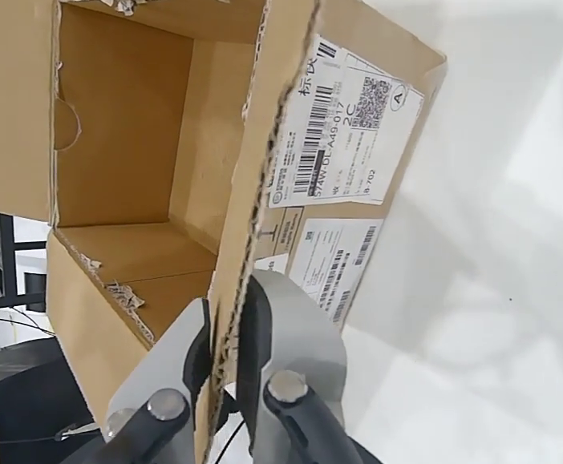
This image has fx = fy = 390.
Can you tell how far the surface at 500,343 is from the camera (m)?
0.261 m
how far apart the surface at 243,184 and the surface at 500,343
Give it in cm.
23.5 cm
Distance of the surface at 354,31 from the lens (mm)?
204 mm
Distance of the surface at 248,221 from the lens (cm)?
9.9 cm
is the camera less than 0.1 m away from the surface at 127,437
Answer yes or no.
yes
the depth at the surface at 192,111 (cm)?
47.1 cm
